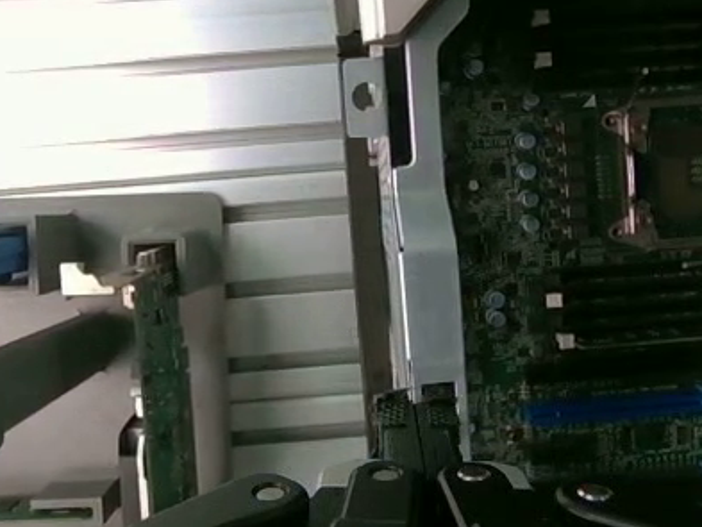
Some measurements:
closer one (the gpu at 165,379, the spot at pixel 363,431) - The gpu at 165,379
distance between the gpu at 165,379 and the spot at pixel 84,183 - 12.2 cm
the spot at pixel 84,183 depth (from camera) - 37.2 cm
